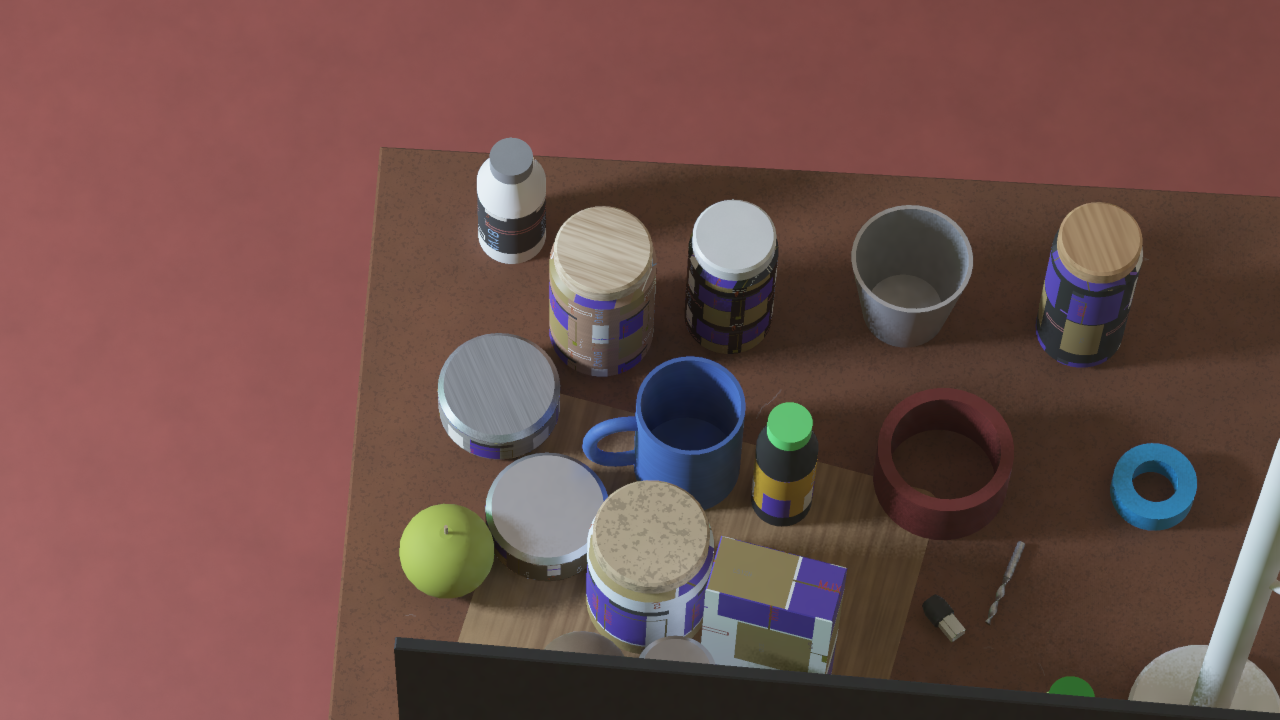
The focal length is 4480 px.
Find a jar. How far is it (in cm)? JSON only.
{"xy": [1089, 285], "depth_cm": 304.6}
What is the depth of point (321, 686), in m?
3.81
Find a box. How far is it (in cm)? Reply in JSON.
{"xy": [772, 609], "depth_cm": 287.2}
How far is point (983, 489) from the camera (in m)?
3.06
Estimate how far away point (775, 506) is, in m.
3.07
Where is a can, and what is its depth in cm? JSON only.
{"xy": [543, 515], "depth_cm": 305.8}
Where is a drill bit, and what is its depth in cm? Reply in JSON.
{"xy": [1006, 579], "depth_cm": 307.7}
